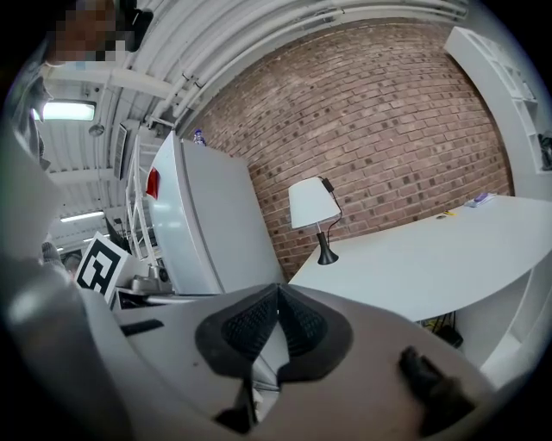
From the viewpoint of this photo, the lamp near 314,205 is 47.0 cm away.
The surface at 361,165 is at a depth of 67.0 cm.
The surface at 180,237 and the surface at 230,237 differ in depth, and the closer of them is the surface at 180,237.
